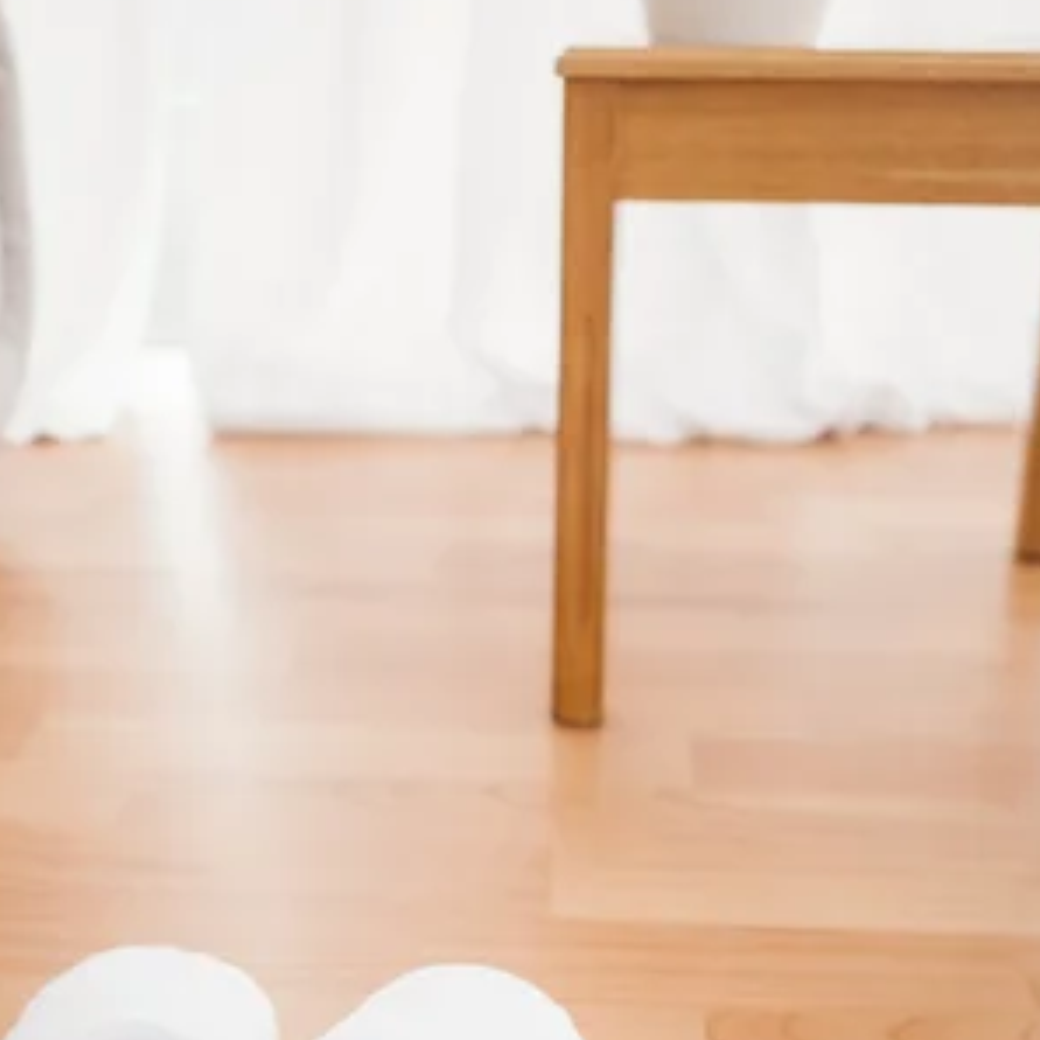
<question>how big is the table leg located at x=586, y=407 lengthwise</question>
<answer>0.36 meters</answer>
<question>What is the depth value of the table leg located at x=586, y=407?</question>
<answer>1.29 meters</answer>
